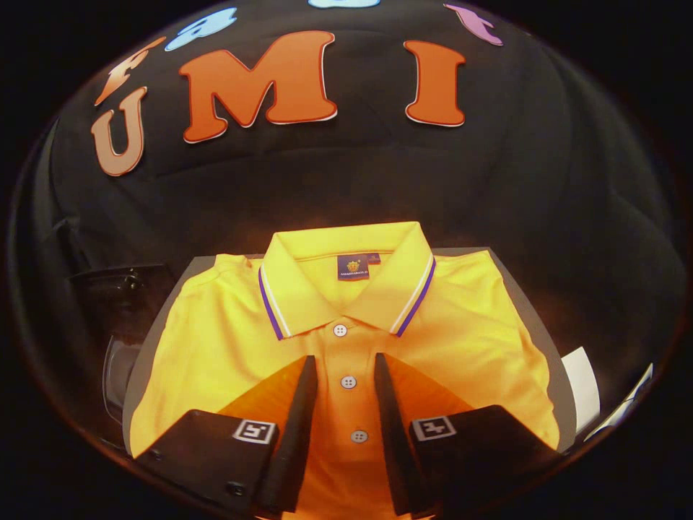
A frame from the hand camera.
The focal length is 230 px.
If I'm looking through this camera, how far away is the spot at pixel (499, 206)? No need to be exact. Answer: 62 centimeters
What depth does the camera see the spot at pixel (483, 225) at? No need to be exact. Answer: 66 centimeters
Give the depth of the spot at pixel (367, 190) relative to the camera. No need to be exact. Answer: 58 centimeters
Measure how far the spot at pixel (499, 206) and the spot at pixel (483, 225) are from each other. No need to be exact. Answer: 10 centimeters
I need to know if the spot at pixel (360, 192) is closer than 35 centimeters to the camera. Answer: No
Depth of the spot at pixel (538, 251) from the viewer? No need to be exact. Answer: 75 centimeters
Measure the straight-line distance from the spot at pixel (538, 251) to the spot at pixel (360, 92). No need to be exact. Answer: 96 centimeters
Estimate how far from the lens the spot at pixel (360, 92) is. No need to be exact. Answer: 40 centimeters
